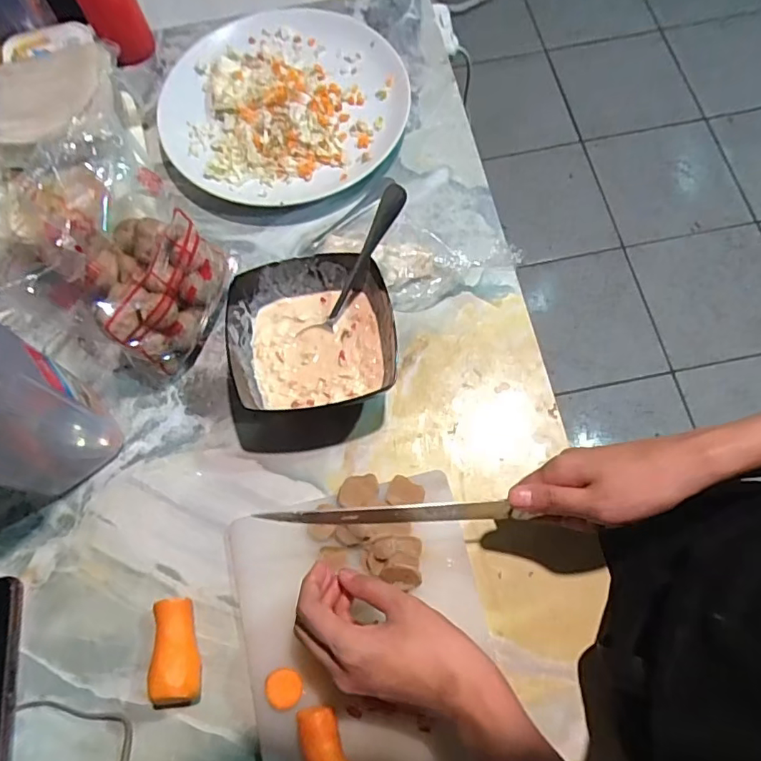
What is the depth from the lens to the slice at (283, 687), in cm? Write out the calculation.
Edge pixels: (283, 667), (283, 712)
True size across the line of sight ≈ 3.4 cm
Size in pixels = 712 - 667 = 45 px
Focal length ≈ 530 px
Depth = focal length * true size / size in pixels = 530 * 3.4 / 45 = 40.0 cm
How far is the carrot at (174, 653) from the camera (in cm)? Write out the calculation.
Edge pixels: (173, 598), (173, 708)
True size across the line of sight ≈ 8.6 cm
Size in pixels = 708 - 598 = 110 px
Depth = focal length * true size / size in pixels = 530 * 8.6 / 110 = 41.4 cm
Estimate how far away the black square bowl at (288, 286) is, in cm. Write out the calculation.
Edge pixels: (225, 333), (396, 333)
True size across the line of sight ≈ 15.4 cm
Size in pixels = 396 - 225 = 171 px
Depth = focal length * true size / size in pixels = 530 * 15.4 / 171 = 47.7 cm
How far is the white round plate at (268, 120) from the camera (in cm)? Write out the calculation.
Edge pixels: (156, 107), (411, 107)
True size across the line of sight ≈ 27.9 cm
Size in pixels = 411 - 156 = 255 px
Depth = focal length * true size / size in pixels = 530 * 27.9 / 255 = 58.0 cm
